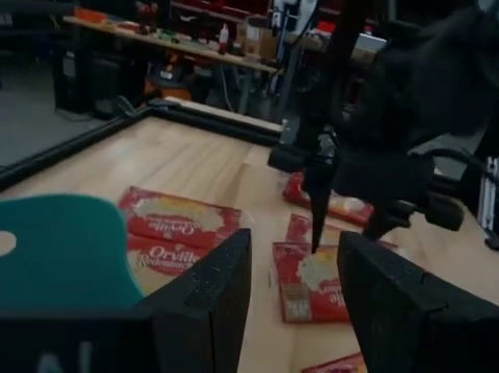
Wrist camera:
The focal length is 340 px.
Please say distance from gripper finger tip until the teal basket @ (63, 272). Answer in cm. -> 21.6
